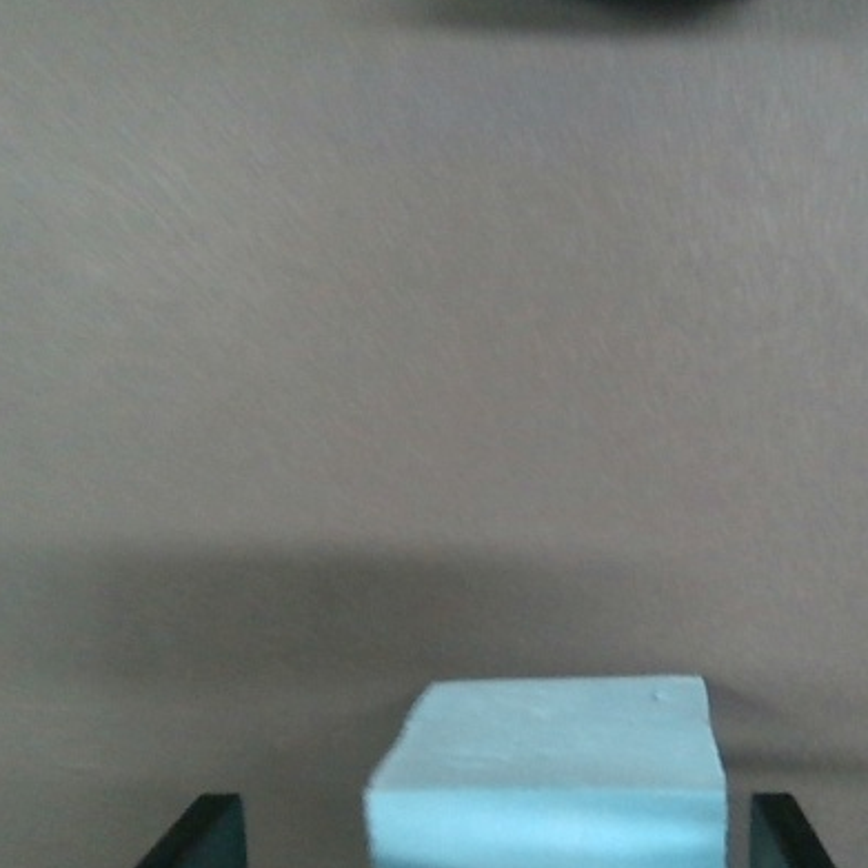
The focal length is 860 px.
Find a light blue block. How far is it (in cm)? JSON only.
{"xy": [547, 815], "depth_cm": 13.8}
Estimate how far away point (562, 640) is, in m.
0.199
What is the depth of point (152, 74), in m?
0.190
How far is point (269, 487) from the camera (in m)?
0.199
